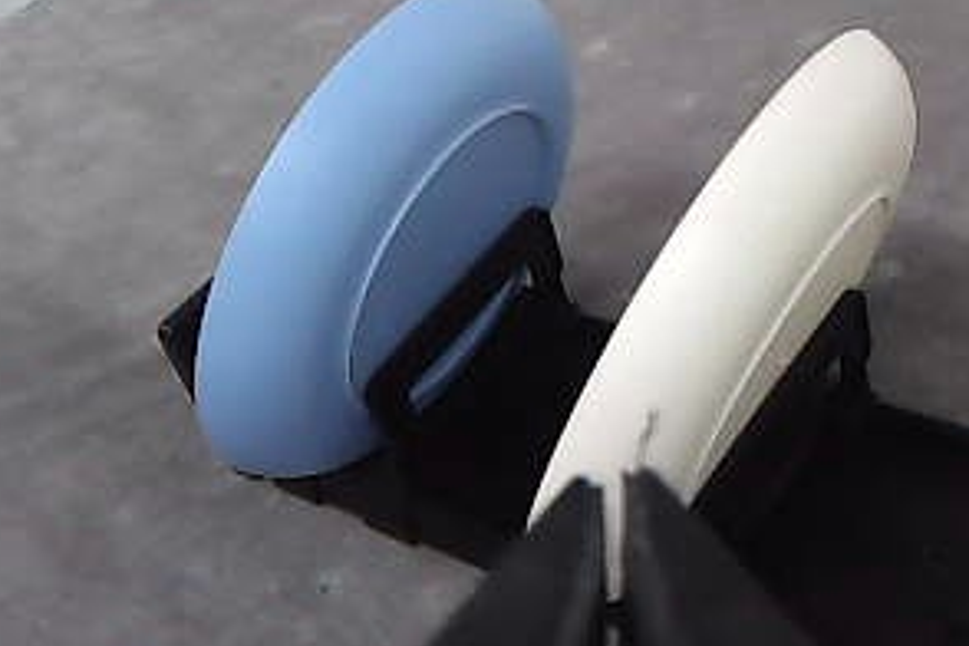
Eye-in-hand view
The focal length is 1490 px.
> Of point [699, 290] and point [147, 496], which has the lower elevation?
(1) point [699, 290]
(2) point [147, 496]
(2)
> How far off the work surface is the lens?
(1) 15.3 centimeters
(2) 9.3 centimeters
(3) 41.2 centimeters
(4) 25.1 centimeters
(3)
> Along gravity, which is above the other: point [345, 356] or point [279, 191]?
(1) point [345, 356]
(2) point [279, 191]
(2)
